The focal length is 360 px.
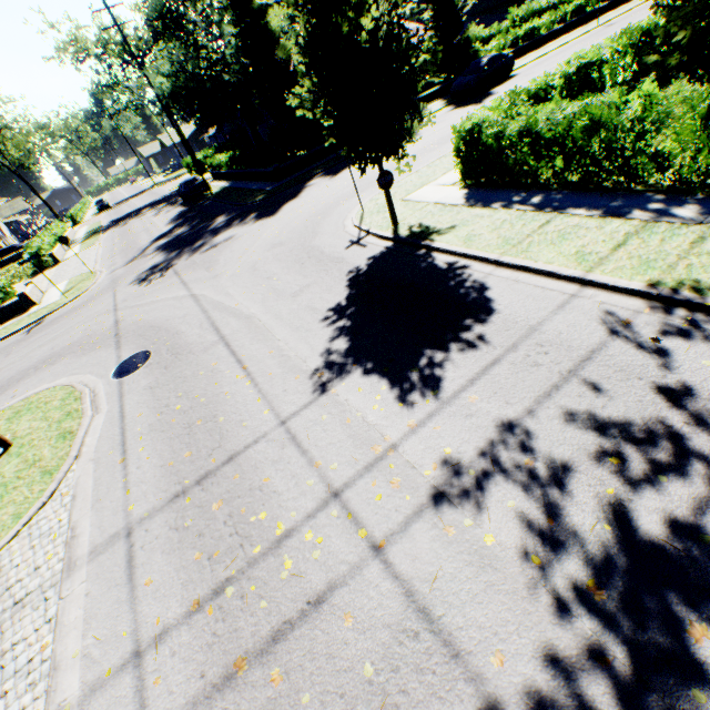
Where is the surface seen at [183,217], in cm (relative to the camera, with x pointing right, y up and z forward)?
(-1242, 993, 2572)

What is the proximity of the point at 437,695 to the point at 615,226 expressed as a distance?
789 cm

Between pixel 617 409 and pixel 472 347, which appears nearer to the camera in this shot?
pixel 617 409

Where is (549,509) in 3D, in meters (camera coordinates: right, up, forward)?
(2.01, -1.59, 3.66)

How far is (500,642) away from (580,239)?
6.90 metres

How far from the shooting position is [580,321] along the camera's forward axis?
18.0 ft

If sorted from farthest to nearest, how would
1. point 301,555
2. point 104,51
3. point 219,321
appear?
point 104,51 → point 219,321 → point 301,555

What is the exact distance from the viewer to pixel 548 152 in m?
8.45

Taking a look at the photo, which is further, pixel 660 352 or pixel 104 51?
pixel 104 51

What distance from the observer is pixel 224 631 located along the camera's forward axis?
12.5 ft

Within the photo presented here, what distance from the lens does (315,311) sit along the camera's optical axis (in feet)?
28.0

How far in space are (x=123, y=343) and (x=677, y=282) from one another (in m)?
13.3

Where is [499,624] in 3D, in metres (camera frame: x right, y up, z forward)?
(1.27, -2.36, 3.11)

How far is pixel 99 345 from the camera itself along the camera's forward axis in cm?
1162

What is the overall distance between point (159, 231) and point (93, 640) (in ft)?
85.7

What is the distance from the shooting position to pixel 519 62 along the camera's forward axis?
2759 cm

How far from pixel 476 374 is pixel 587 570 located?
2.73m

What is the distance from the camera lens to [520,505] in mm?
3777

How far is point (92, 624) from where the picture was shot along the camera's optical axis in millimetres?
4348

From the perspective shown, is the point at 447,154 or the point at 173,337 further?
the point at 447,154

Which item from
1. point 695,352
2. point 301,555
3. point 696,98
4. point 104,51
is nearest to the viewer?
point 301,555

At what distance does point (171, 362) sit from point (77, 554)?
472 centimetres

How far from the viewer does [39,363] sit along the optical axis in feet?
40.3
